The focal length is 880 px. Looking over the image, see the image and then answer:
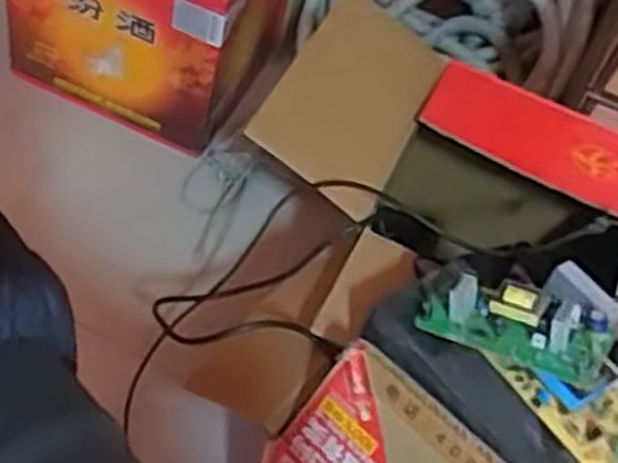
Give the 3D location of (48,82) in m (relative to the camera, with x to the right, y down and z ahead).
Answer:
(-0.374, -0.214, 1.225)

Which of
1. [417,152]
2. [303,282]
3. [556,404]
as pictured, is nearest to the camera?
[556,404]

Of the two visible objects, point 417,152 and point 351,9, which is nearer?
point 351,9

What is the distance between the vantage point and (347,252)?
0.868 meters

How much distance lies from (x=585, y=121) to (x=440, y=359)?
45.2cm

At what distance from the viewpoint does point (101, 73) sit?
118.0 centimetres

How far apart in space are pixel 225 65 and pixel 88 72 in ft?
0.628

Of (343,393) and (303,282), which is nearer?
(343,393)

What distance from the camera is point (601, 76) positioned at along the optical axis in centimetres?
99.5

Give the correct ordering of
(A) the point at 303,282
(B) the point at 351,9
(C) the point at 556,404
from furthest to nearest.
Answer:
(B) the point at 351,9, (A) the point at 303,282, (C) the point at 556,404

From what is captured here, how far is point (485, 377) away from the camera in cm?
68.9

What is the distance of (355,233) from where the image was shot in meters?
0.880

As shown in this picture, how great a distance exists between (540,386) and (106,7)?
0.698m

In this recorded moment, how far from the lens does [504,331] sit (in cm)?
69.2

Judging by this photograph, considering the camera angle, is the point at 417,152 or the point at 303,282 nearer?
the point at 303,282

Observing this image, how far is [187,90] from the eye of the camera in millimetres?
1147

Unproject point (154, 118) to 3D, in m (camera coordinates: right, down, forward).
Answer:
(-0.215, -0.158, 1.211)

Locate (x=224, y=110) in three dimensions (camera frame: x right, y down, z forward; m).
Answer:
(-0.120, -0.172, 1.240)

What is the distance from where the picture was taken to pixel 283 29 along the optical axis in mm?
1278

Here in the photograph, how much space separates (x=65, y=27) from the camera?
1135mm

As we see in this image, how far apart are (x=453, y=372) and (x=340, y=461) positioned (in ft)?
0.364

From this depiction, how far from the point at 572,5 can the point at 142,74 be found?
0.600m

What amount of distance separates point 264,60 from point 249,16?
0.098 metres
